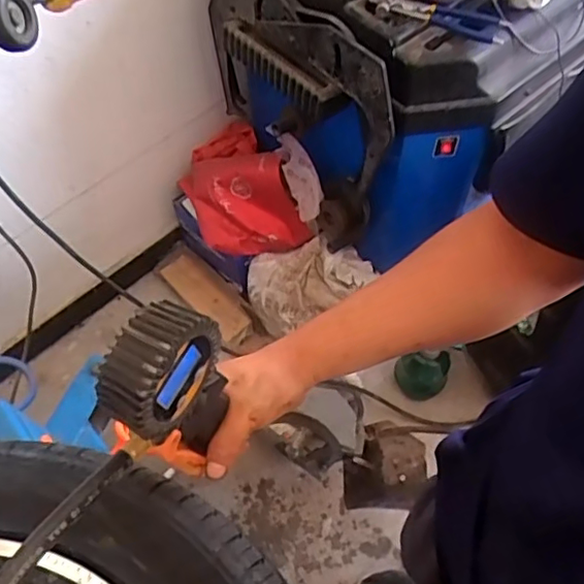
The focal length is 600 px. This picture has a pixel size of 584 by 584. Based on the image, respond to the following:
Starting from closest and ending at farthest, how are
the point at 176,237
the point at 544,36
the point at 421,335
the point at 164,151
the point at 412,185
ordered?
1. the point at 421,335
2. the point at 544,36
3. the point at 412,185
4. the point at 164,151
5. the point at 176,237

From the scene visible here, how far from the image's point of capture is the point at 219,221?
4.735 feet

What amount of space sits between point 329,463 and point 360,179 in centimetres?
63.5

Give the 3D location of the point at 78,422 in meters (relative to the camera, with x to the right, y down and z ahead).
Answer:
(-0.413, 0.253, 1.169)

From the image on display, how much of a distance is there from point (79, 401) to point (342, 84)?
77.8 centimetres

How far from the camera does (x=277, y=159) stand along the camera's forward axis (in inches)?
54.39

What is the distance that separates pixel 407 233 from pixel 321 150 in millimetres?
320

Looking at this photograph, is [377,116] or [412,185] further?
[412,185]

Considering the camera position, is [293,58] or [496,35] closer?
[496,35]

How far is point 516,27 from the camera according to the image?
1.040 m

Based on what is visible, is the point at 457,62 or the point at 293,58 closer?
the point at 457,62

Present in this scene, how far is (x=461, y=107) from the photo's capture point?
1.070 m

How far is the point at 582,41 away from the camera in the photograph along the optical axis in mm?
1160

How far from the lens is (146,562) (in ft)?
1.580

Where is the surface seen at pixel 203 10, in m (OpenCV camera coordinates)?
(-0.239, -0.760, 1.631)

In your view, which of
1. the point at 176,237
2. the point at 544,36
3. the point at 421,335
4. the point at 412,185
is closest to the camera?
the point at 421,335

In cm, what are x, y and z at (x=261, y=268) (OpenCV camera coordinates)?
(-7.5, -5.7, 148.1)

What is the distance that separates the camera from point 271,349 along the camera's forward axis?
0.501 m

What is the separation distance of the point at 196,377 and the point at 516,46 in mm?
960

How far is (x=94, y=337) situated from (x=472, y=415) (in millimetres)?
1002

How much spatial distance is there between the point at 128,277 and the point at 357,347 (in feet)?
4.107

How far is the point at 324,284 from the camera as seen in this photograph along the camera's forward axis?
148.6cm

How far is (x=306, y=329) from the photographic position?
0.503 meters
